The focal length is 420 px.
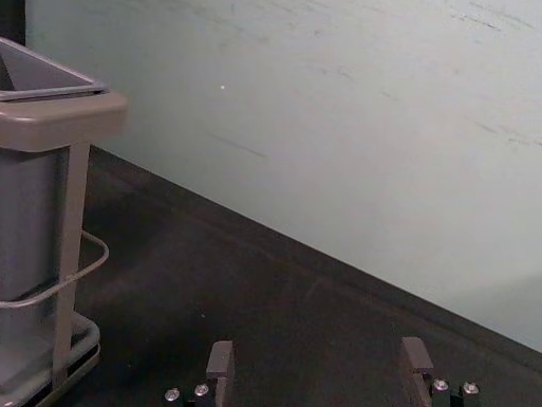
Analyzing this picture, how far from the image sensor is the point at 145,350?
265mm

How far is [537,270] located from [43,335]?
2.275ft

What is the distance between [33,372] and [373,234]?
0.59m

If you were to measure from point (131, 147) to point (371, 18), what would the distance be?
1.670ft

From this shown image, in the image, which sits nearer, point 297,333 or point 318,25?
point 297,333

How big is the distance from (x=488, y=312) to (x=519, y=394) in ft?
1.38

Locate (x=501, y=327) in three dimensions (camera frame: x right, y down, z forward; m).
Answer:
(0.399, 0.215, 0.702)

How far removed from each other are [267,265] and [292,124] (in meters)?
0.38

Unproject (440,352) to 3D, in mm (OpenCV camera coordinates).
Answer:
(142, 125, 342)

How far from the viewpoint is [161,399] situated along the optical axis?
0.24 m

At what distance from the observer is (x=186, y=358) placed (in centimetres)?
26.8

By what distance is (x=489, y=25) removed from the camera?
21.84 inches

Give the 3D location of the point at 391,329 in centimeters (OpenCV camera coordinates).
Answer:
(10.3, 10.8, 35.2)

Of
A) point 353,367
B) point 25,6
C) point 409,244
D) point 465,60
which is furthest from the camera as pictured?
point 25,6

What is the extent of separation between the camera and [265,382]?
0.27m

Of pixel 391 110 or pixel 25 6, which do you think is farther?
pixel 25 6

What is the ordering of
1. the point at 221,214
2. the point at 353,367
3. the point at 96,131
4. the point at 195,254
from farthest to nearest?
the point at 221,214 > the point at 195,254 > the point at 353,367 > the point at 96,131

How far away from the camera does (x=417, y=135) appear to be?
25.19 inches

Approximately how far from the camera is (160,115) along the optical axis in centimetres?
78.6

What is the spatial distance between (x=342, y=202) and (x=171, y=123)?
0.35m

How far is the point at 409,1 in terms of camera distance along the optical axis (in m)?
0.58

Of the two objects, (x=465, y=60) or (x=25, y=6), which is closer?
(x=465, y=60)

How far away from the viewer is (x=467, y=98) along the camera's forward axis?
1.959 feet
